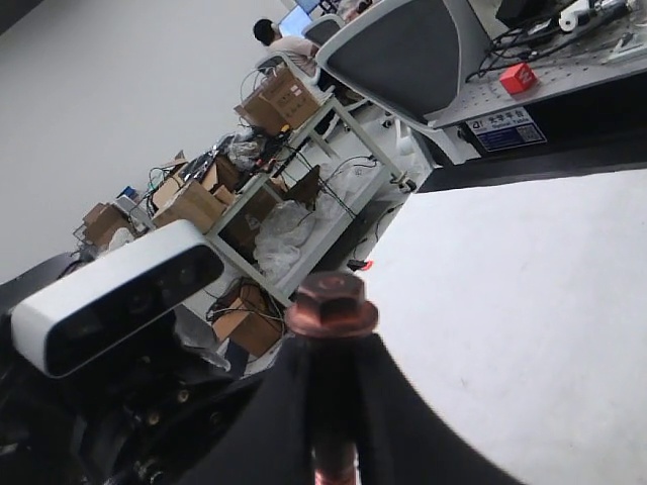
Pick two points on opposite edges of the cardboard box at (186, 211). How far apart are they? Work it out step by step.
Real size ≈ 19.3 cm
Edges: (171, 198), (207, 230)
Size in pixels = √((207 − 171)² + (230 − 198)²) = 48 px
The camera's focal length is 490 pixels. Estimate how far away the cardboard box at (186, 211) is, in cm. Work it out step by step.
Distance = focal length × real size / size in pixels = 490 × 19.3 / 48 = 197.0 cm
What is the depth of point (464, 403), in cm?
44.6
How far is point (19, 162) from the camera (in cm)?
309.5
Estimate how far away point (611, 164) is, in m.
0.552
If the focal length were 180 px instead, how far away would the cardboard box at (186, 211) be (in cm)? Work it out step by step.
Distance = focal length × real size / size in pixels = 180 × 19.3 / 48 = 72.4 cm
